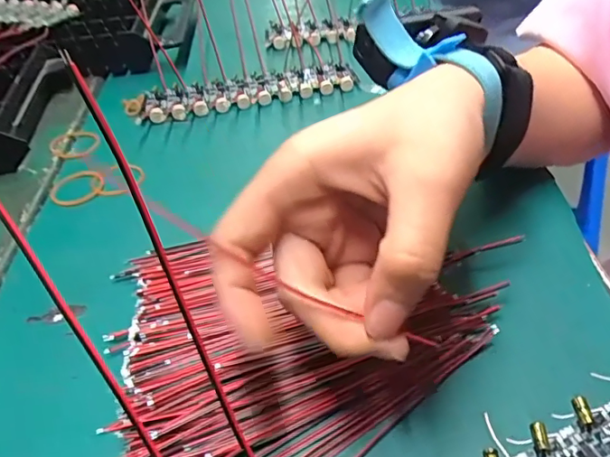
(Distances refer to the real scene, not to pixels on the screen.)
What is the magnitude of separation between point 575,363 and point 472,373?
4.3 centimetres

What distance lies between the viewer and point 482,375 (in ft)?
0.690

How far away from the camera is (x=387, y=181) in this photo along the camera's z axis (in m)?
0.171

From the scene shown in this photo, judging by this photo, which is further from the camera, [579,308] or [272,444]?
[579,308]

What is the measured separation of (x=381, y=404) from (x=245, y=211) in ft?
0.310

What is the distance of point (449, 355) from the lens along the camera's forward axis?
21.4cm

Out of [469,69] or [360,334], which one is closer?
[360,334]

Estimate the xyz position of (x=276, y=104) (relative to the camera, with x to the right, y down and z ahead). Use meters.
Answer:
(-0.021, -0.094, 0.395)

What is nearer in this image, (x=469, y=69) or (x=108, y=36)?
(x=469, y=69)

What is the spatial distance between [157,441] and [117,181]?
19.3 centimetres

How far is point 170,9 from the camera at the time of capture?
1.746ft

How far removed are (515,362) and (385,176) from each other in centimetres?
10.5

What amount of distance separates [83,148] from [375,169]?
0.268 meters

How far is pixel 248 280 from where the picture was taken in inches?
6.94

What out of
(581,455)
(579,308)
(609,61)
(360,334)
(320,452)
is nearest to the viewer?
(581,455)

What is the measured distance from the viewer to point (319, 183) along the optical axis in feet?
0.571

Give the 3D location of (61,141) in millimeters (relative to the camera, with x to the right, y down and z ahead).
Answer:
(-170, -61, 377)

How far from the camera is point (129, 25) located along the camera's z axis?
1.498 feet

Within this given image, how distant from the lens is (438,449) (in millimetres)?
190

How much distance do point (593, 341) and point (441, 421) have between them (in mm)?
77

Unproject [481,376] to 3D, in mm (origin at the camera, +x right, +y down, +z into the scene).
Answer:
(73, 61, 210)

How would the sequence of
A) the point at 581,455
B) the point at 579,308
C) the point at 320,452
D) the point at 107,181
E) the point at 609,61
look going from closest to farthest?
the point at 581,455, the point at 320,452, the point at 579,308, the point at 609,61, the point at 107,181

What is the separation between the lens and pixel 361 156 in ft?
0.564
